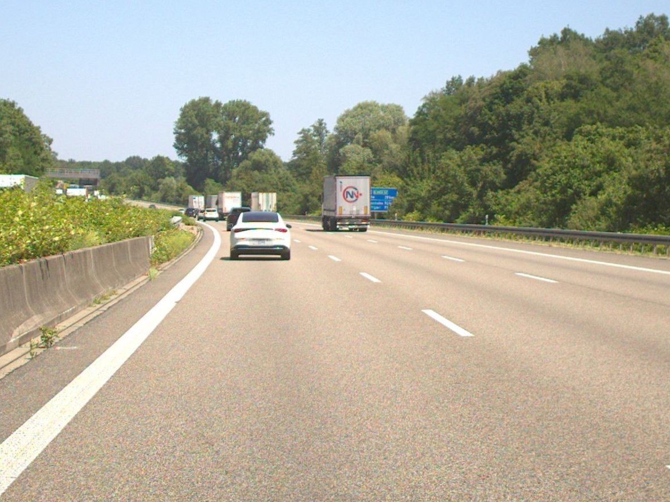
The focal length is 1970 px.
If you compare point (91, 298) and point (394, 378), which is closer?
point (394, 378)

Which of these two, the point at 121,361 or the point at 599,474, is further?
the point at 121,361

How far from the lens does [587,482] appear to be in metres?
11.2

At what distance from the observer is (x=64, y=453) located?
12.2m

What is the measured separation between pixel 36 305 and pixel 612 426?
1058 cm

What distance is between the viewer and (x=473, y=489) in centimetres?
1088

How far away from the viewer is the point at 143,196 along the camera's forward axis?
48.9 meters

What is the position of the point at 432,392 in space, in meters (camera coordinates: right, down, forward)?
(0.82, 1.18, 16.48)

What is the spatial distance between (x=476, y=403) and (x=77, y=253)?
572 inches

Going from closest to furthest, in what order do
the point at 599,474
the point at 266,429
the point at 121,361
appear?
the point at 599,474 → the point at 266,429 → the point at 121,361

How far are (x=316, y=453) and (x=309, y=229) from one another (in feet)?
147

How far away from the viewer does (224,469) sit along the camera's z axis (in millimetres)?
11666

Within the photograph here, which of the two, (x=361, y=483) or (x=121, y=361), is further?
(x=121, y=361)

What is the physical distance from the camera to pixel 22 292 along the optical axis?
22.0 meters

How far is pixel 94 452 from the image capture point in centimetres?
1236

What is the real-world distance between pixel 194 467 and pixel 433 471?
1.42 m

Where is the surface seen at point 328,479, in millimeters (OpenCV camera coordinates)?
(-41, 1295, 11248)

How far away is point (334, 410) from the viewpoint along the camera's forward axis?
49.4 feet

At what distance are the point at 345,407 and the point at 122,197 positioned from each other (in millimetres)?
25558

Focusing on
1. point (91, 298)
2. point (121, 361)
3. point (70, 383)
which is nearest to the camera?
point (70, 383)

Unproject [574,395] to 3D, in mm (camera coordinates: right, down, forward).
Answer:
(1988, 1187, 16383)

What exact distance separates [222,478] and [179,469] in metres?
0.57

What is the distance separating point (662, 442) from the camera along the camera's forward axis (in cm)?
1298
